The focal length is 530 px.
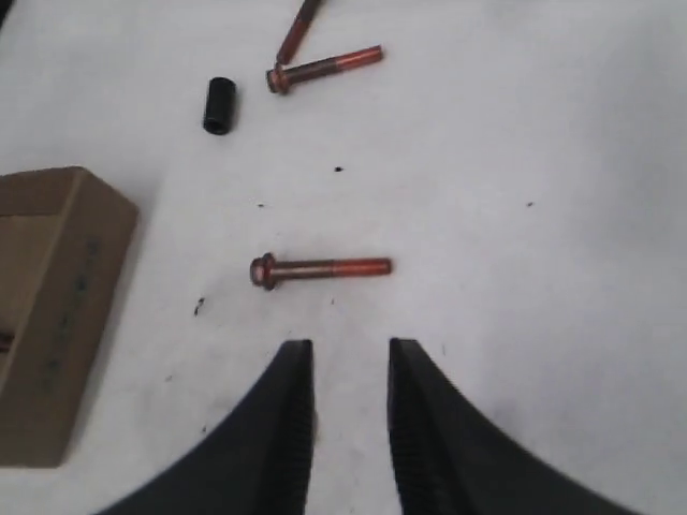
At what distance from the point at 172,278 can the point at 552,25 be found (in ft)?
0.86

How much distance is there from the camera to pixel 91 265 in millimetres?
311

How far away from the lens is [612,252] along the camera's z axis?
242 mm

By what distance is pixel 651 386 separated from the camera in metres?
0.22

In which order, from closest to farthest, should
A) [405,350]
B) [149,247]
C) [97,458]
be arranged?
[405,350]
[97,458]
[149,247]

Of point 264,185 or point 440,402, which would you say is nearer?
point 440,402

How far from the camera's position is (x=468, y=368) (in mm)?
244

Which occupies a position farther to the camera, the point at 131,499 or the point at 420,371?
the point at 420,371

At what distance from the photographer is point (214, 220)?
32.9cm

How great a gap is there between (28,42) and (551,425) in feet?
1.74

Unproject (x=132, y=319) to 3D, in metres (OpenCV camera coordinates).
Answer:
(-0.127, 0.051, 0.320)

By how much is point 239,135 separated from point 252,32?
0.09 m

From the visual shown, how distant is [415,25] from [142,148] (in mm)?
206

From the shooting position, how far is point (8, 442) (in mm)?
262

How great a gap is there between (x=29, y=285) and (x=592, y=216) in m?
0.34

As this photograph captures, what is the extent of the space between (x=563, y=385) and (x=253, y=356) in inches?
5.98

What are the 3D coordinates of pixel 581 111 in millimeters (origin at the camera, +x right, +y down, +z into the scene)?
(120, -63, 271)

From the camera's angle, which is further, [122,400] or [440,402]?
[122,400]

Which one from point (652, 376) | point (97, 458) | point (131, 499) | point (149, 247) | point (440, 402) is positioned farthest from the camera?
point (149, 247)

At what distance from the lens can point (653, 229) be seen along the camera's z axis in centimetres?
23.9

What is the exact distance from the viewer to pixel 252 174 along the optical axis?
334mm

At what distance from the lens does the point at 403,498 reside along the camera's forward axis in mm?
102

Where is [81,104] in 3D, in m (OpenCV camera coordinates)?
(-0.209, -0.104, 0.425)
